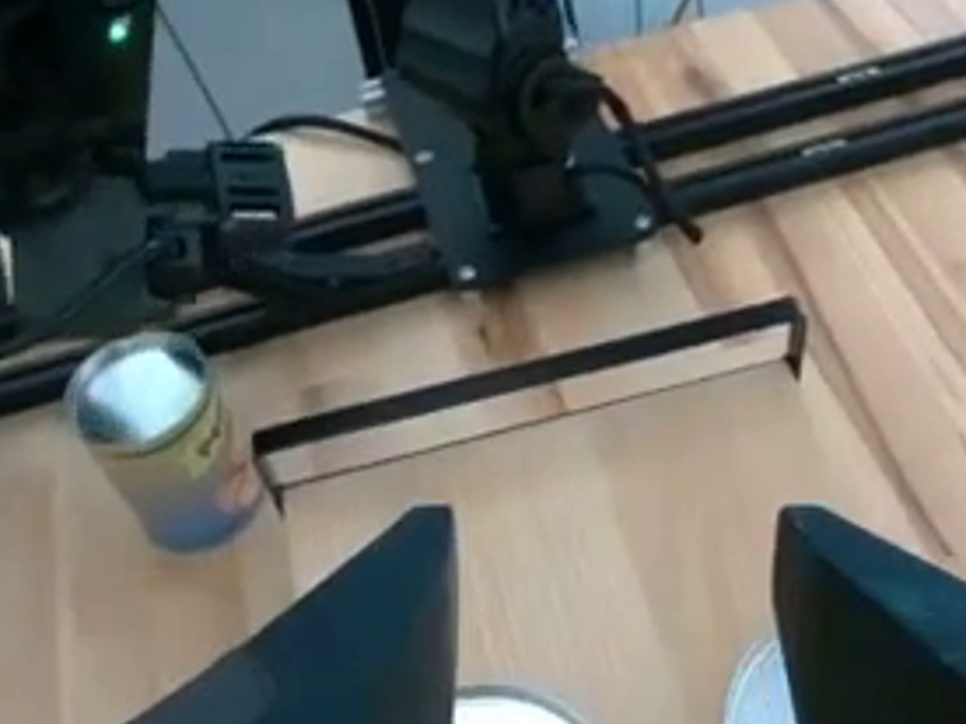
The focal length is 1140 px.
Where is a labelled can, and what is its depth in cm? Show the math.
Pixel: (148, 410)
Opposite edges: (106, 474), (228, 413)
Apparent span = √((228 − 106)² + (474 − 413)²) = 136 px
Real span ≈ 6.2 cm
Distance from the camera = focal length × real span ÷ apparent span = 1140 × 6.2 ÷ 136 = 52.0 cm
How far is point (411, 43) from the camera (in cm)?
59.1
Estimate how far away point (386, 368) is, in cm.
64.9
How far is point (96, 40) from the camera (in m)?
0.389
